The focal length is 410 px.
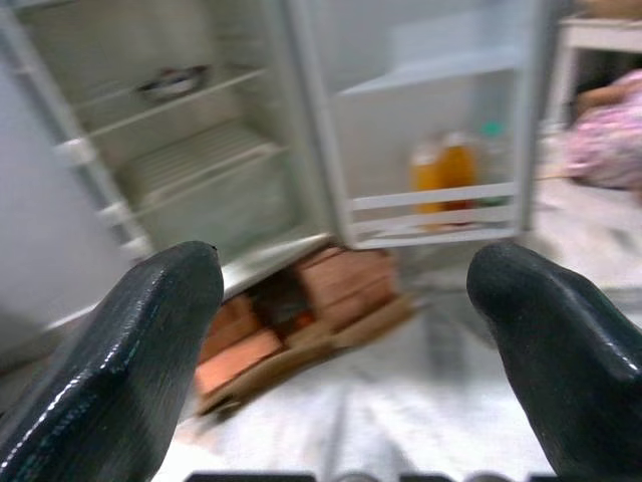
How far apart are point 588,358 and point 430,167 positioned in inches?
31.22

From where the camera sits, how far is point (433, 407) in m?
0.887

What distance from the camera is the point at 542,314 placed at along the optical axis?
2.95 inches

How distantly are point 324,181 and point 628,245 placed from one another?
2.981 feet

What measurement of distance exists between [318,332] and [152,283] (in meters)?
1.050

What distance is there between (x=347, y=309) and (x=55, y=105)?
725mm

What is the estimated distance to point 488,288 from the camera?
0.303 feet

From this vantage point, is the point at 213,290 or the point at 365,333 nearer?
the point at 213,290

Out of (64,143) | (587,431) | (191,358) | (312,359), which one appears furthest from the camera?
(312,359)

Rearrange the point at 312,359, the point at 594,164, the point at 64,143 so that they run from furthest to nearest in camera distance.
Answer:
1. the point at 594,164
2. the point at 312,359
3. the point at 64,143

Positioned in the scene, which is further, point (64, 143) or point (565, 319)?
point (64, 143)

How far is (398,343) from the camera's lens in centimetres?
102.8

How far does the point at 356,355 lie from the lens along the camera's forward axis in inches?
40.46

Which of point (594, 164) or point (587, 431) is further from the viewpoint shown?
point (594, 164)

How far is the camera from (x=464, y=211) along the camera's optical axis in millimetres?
845

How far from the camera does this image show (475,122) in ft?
2.588

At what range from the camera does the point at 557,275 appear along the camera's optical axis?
76 millimetres

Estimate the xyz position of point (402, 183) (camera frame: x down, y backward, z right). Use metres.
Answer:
(-0.122, -0.859, 0.170)

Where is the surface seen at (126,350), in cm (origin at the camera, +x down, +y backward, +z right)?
(1.6, -6.0, -2.9)

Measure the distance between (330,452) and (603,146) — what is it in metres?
1.227

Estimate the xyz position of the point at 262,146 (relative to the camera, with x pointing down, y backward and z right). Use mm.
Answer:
(-216, -925, -135)

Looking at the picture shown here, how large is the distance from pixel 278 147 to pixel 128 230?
0.370 m

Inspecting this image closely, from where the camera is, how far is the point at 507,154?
2.586ft
